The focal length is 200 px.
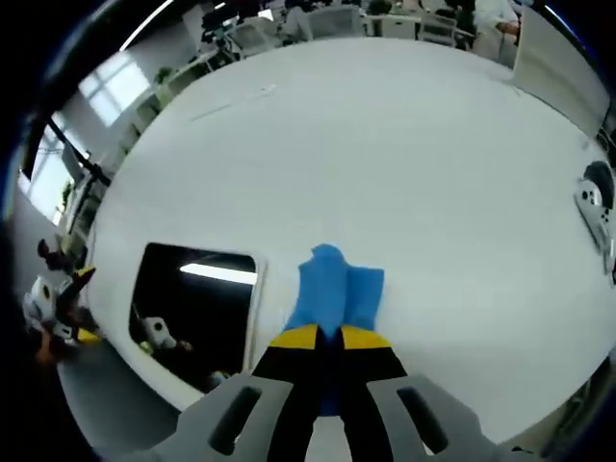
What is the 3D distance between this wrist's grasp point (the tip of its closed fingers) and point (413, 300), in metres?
0.07

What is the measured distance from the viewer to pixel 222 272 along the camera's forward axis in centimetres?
18.9

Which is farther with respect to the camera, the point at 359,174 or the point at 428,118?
the point at 428,118

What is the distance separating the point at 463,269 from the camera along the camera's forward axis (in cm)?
15.2

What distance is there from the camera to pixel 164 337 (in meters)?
0.17

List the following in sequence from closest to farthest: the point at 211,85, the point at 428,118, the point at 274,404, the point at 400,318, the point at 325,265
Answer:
1. the point at 274,404
2. the point at 325,265
3. the point at 400,318
4. the point at 428,118
5. the point at 211,85

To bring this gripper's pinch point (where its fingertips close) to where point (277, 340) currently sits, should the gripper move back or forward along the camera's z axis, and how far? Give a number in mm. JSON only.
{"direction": "back", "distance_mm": 37}

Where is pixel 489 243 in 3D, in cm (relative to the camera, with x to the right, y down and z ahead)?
(17.6, 0.8, 15.4)

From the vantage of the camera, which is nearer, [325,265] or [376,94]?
[325,265]

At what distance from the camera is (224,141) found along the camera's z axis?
0.31 m

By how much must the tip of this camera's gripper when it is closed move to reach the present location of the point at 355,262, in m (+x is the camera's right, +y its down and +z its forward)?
(0.021, -0.031, 0.049)

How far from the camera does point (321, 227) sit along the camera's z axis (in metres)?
0.20

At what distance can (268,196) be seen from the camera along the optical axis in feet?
0.75

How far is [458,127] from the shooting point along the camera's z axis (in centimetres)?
22.6

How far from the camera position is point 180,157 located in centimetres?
33.4

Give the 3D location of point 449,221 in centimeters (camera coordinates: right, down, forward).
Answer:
(13.1, -1.3, 17.4)

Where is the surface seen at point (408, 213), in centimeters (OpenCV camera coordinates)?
(8.9, -2.2, 18.7)

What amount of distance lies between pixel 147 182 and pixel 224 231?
1.109 ft

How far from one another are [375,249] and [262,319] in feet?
0.40

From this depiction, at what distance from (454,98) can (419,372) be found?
1.456 ft

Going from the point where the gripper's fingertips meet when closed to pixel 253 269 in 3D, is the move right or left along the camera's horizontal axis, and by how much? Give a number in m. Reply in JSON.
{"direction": "left", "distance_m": 0.073}

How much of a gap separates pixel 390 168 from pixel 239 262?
0.19m

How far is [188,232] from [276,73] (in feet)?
1.64

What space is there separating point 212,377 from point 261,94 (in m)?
0.52

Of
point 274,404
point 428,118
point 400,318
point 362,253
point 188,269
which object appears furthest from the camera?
point 428,118

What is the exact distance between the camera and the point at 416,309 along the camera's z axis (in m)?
0.15

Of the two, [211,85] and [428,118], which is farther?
[211,85]
